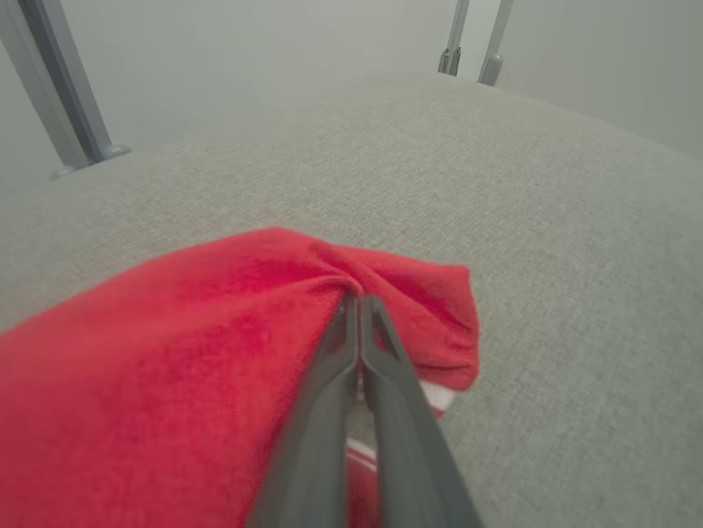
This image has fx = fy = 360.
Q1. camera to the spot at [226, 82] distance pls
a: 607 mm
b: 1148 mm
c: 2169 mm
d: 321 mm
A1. a

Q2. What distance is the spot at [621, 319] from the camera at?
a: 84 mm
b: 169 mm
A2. b

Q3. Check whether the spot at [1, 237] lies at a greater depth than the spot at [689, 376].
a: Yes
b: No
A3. a

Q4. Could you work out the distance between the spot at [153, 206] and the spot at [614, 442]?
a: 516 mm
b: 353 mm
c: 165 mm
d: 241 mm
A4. d

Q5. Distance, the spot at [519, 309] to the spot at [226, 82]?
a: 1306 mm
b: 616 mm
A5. b

